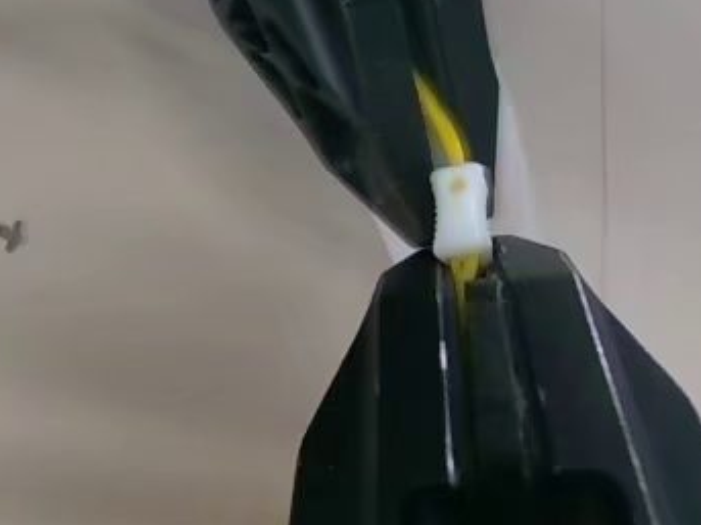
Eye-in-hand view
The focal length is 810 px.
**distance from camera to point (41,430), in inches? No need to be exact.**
6 inches

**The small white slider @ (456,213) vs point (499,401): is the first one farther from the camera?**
yep

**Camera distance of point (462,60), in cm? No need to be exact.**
10 centimetres

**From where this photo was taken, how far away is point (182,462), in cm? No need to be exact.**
18 centimetres

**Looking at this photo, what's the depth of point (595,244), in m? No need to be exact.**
0.29 metres

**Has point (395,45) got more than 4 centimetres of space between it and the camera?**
yep

